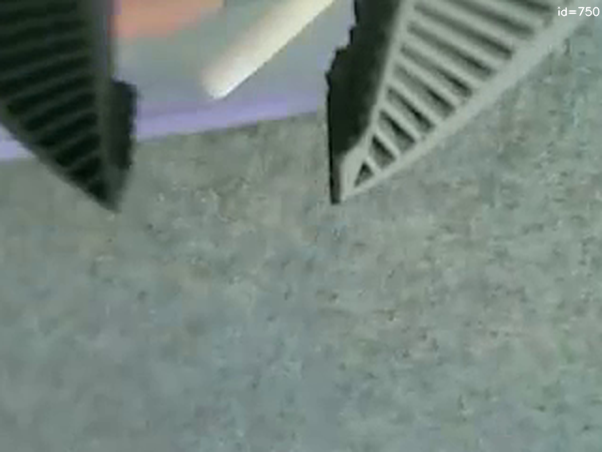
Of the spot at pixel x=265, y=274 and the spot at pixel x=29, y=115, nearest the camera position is the spot at pixel x=29, y=115.
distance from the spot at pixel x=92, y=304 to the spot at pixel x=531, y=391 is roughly 0.241 metres
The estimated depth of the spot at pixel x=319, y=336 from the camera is 0.449 metres.
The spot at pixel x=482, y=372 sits 0.453 metres from the camera.
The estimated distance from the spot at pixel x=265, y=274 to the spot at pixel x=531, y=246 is 0.130 metres.
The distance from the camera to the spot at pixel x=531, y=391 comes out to 0.456 metres.
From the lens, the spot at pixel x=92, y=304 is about 0.451 metres away.
